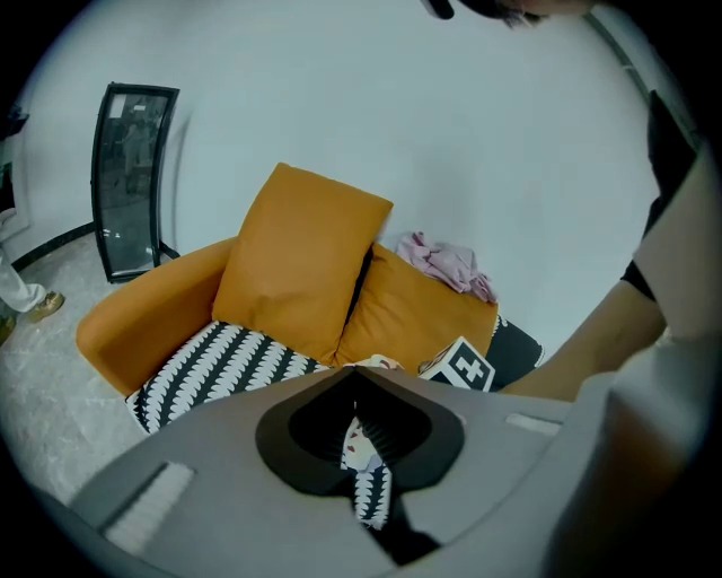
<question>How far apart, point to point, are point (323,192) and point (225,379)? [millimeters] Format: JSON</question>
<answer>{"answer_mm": 533}</answer>
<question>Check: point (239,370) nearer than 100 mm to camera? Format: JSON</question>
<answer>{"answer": false}</answer>
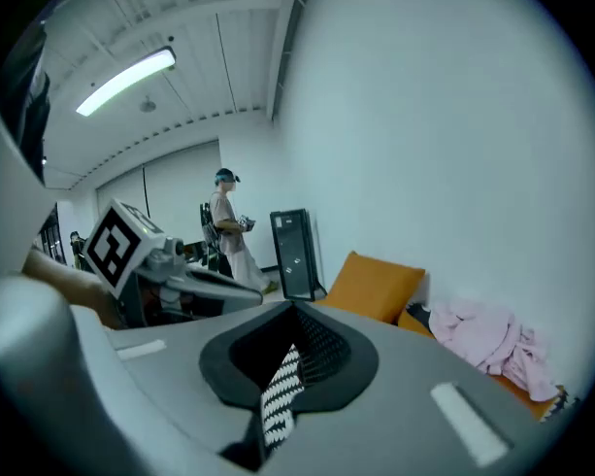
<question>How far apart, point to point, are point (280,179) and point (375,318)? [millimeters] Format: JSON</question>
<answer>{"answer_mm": 2407}</answer>
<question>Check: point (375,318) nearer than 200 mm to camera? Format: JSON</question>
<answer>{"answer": false}</answer>
